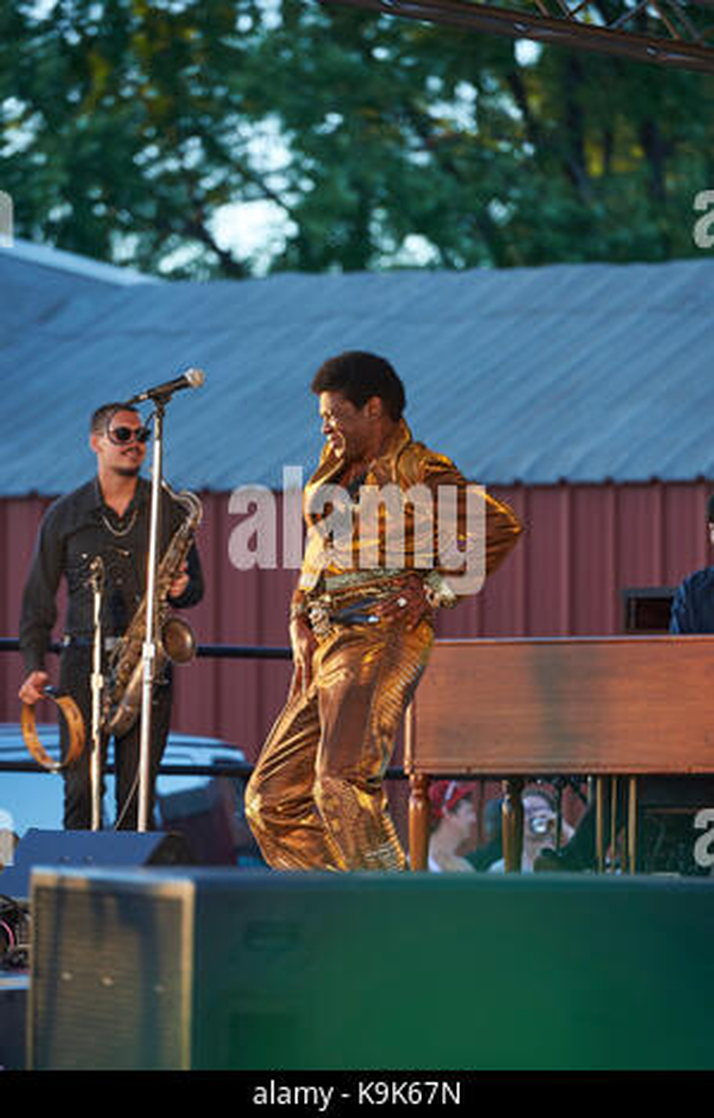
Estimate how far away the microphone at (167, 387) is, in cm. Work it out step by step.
Edge pixels: (131, 406), (203, 372)
True size parallel to the image plane ~ 25.1 cm
Apparent size = sqrt((203 - 131)**2 + (406 - 372)**2) = 80 px
Focal length ~ 4420 px
Depth = focal length * true size / apparent size = 4420 * 25.1 / 80 = 1386.8 cm
